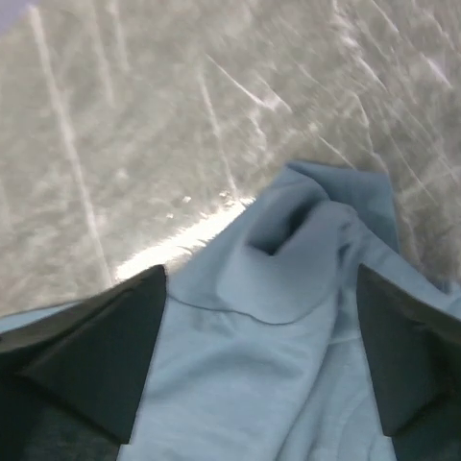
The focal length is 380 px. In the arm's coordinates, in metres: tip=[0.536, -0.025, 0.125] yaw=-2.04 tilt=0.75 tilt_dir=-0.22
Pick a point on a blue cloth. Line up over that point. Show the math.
Blue cloth: pixel (259, 376)
Where the gripper would land: (296, 238)
Gap right in the image: about -0.031 m
Gap up in the image: about -0.110 m
Image right, in the arm's axes = (cos(yaw), sin(yaw)) = (cos(-2.04), sin(-2.04)) = (-0.452, -0.892)
Image up, in the arm's axes = (-sin(yaw), cos(yaw)) = (0.892, -0.452)
Move = gap right * image right + gap up * image up = -0.031 * (-0.452, -0.892) + (-0.110) * (0.892, -0.452) = (-0.084, 0.077) m
Target = tip + move = (0.536, -0.025) + (-0.084, 0.077) = (0.452, 0.052) m
Length of the move = sqrt((-0.084)^2 + 0.077^2) = 0.114 m
Lined up before the move (within 0.02 m)? 0.114 >= 0.02, so no
